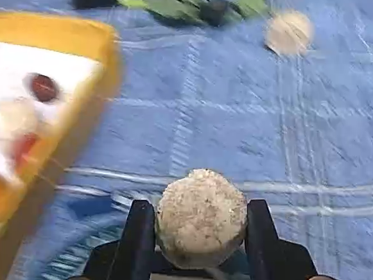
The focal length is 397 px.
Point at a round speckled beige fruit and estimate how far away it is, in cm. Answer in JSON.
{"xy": [202, 227], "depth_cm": 11.1}
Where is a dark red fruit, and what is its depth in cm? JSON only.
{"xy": [43, 87], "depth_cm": 27.3}
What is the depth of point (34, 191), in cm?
18.4
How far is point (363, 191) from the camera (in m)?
0.214
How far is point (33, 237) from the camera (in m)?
0.190
